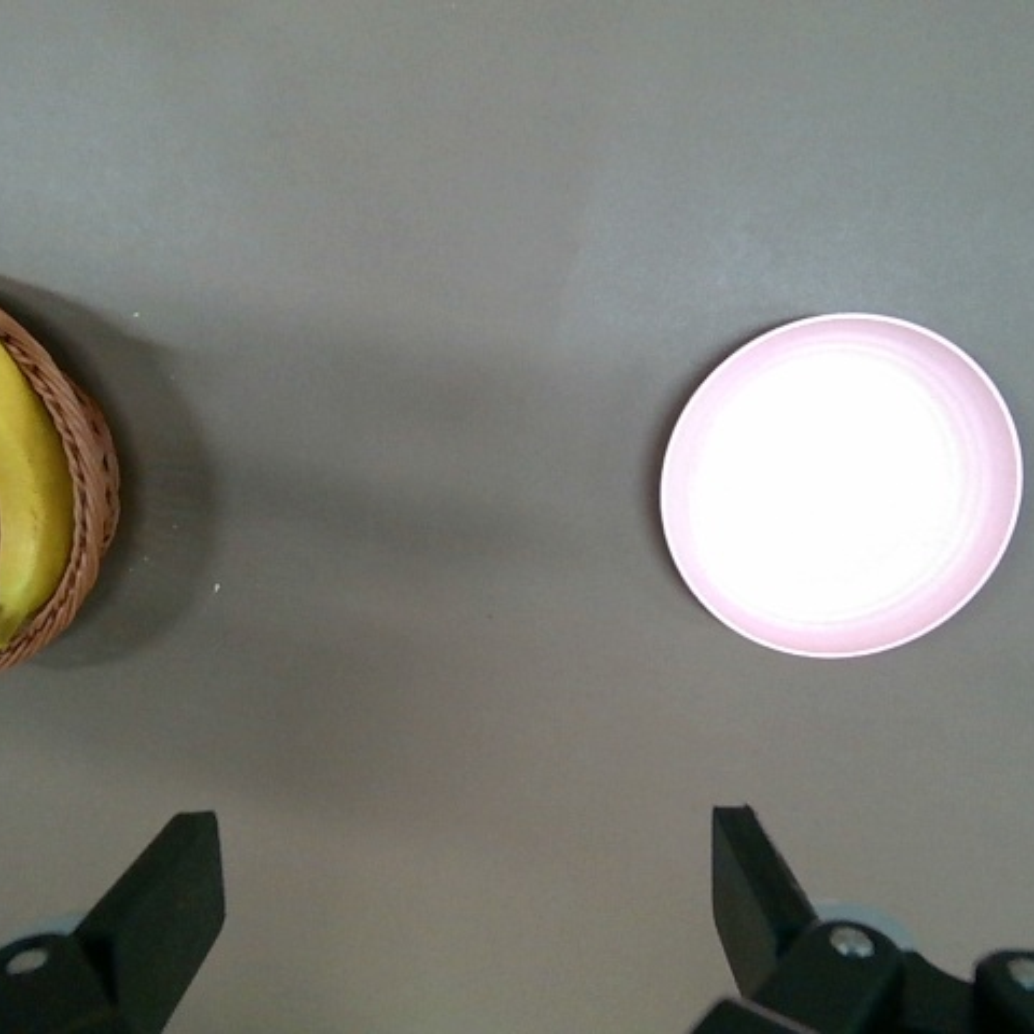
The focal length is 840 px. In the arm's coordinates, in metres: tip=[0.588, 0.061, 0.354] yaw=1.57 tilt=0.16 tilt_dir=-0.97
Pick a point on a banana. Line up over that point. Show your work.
Banana: pixel (7, 421)
Where the gripper would land: (576, 499)
Gap right in the picture ≈ -0.308 m
Gap up in the picture ≈ 0.055 m
Picture right, in the arm's axes = (cos(yaw), sin(yaw)) = (cos(1.57), sin(1.57)) = (0.001, 1.000)
Picture up, in the arm's axes = (-sin(yaw), cos(yaw)) = (-1.000, 0.001)
Move = gap right · picture right + gap up · picture up = -0.308 · (0.001, 1.000) + 0.055 · (-1.000, 0.001) = (-0.055, -0.308) m
Goal = tip + move = (0.588, 0.061) + (-0.055, -0.308) = (0.533, -0.247) m
Length of the move = √((-0.055)² + (-0.308)²) = 0.313 m
Lined up already (within 0.02 m)? 0.313 ≥ 0.02, so no
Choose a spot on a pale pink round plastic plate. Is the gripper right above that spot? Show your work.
Pale pink round plastic plate: pixel (845, 474)
Where the gripper would land: (576, 499)
Gap right in the picture ≈ 0.155 m
Gap up in the picture ≈ 0.018 m
Picture right, in the arm's axes = (cos(yaw), sin(yaw)) = (cos(1.57), sin(1.57)) = (0.001, 1.000)
Picture up, in the arm's axes = (-sin(yaw), cos(yaw)) = (-1.000, 0.001)
Move = gap right · picture right + gap up · picture up = 0.155 · (0.001, 1.000) + 0.018 · (-1.000, 0.001) = (-0.018, 0.155) m
Goal = tip + move = (0.588, 0.061) + (-0.018, 0.155) = (0.570, 0.216) m
Length of the move = √((-0.018)² + 0.155²) = 0.156 m
Lined up (within 0.02 m)? 0.156 ≥ 0.02, so no
